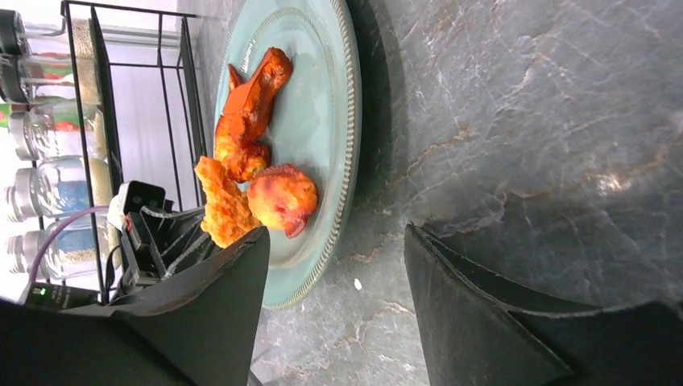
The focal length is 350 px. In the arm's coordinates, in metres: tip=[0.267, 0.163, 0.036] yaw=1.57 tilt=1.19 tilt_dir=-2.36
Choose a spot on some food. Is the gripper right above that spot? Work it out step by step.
Food: pixel (280, 192)
Where the gripper would land: (393, 224)
Gap right in the picture ≈ -0.061 m
Gap up in the picture ≈ 0.009 m
Picture right, in the arm's axes = (cos(yaw), sin(yaw)) = (cos(1.57), sin(1.57)) = (0.001, 1.000)
Picture up, in the arm's axes = (-sin(yaw), cos(yaw)) = (-1.000, 0.001)
Move = gap right * picture right + gap up * picture up = -0.061 * (0.001, 1.000) + 0.009 * (-1.000, 0.001) = (-0.009, -0.061) m
Target = tip + move = (0.267, 0.163) + (-0.009, -0.061) = (0.258, 0.102) m
Length of the move = sqrt((-0.009)^2 + (-0.061)^2) = 0.062 m
Lined up (within 0.02 m)? 0.062 >= 0.02, so no
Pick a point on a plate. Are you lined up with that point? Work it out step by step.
Plate: pixel (312, 137)
Where the gripper would land: (393, 224)
Gap right in the picture ≈ -0.067 m
Gap up in the picture ≈ 0.041 m
Picture right, in the arm's axes = (cos(yaw), sin(yaw)) = (cos(1.57), sin(1.57)) = (0.001, 1.000)
Picture up, in the arm's axes = (-sin(yaw), cos(yaw)) = (-1.000, 0.001)
Move = gap right * picture right + gap up * picture up = -0.067 * (0.001, 1.000) + 0.041 * (-1.000, 0.001) = (-0.041, -0.067) m
Target = tip + move = (0.267, 0.163) + (-0.041, -0.067) = (0.226, 0.096) m
Length of the move = sqrt((-0.041)^2 + (-0.067)^2) = 0.079 m
Lined up (within 0.02 m)? 0.079 >= 0.02, so no
